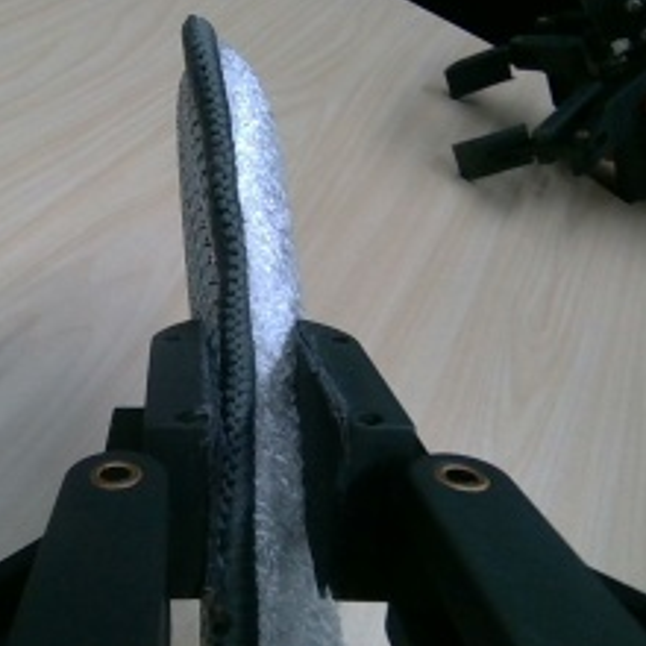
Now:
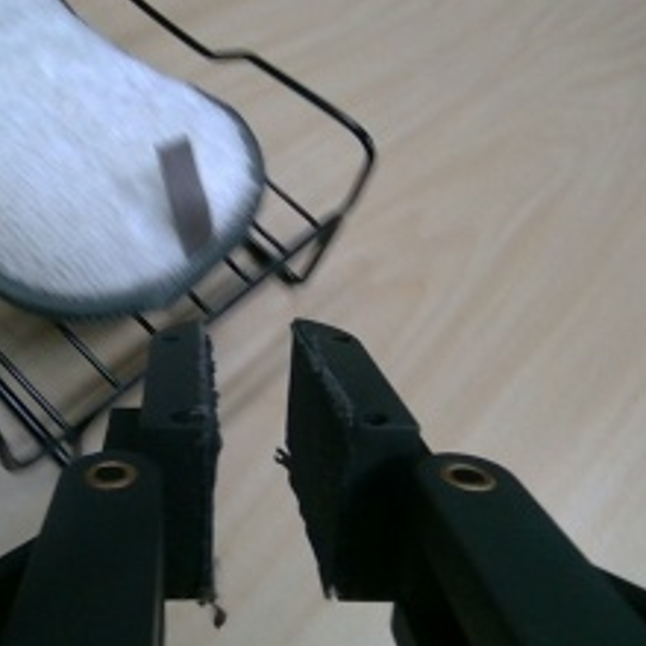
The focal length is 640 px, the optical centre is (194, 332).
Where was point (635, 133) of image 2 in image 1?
[311, 159]
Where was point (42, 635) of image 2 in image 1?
on the gripper
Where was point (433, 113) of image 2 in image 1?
[112, 159]
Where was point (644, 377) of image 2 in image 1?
hidden
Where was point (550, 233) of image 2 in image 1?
hidden
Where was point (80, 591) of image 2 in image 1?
on the gripper
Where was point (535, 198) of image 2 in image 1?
hidden
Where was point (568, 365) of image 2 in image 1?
hidden
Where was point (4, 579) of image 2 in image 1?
on the gripper
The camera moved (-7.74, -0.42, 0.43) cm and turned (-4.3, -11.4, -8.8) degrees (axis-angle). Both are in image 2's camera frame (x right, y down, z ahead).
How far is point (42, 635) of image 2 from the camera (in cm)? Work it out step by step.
Same point in image 1: it moves with the camera, so can't triangulate
Estimated depth ≈ 5.0 cm
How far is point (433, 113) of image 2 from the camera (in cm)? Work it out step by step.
Same point in image 1: (112, 159)
Lens distortion: small
Corrected for the turn = (112, 159) rotated by (4.3, 11.4, 8.8) degrees = (271, 106)
Shift in x = 271 − 433 = -162 px
Pixels from centre = 271 − 194 = 77 px
Depth = (focal length × move right − pixels from centre × move ahead) / shift = (640 × (-7.74) − 77 × 0.43) / (-162) = (-4953.6 − 33.11) / (-162) = -4986.71 / (-162) = 30.8 cm
